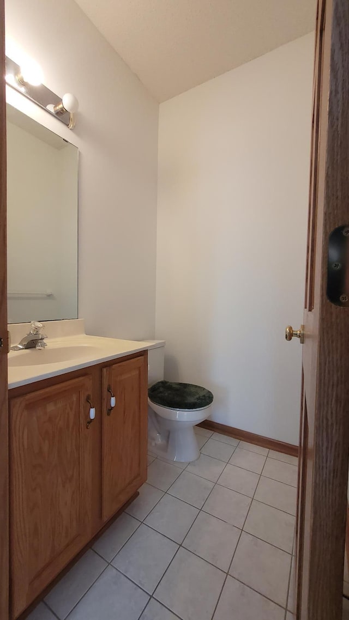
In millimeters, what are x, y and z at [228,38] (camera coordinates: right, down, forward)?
(336, -1683, 1486)

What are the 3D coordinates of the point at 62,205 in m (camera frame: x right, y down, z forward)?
(-0.62, -0.58, 1.33)

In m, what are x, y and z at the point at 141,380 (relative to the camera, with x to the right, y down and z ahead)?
(-0.16, 0.33, 1.13)

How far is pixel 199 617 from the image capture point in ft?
2.60

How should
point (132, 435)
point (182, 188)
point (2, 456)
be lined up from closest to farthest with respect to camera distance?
point (2, 456)
point (132, 435)
point (182, 188)

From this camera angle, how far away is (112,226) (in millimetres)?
1635

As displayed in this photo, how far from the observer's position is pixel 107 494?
3.17 feet

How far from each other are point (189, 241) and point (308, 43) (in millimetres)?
1344

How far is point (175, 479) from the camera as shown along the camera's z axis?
140 centimetres

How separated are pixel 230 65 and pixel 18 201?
5.60 ft

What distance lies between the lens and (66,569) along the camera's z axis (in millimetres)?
915

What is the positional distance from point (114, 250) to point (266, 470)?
5.65 ft

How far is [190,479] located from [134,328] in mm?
1052

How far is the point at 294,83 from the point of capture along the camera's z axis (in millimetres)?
1482

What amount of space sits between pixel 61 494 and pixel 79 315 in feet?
2.89

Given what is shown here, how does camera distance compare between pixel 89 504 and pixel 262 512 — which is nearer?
pixel 89 504

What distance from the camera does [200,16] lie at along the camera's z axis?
4.50 ft

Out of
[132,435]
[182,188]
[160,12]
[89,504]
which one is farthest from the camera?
[182,188]

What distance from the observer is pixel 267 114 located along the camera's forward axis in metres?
1.58

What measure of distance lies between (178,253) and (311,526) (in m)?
1.88

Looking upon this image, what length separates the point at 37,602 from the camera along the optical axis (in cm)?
80

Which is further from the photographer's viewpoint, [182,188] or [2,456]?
[182,188]

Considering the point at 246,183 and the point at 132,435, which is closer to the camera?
the point at 132,435
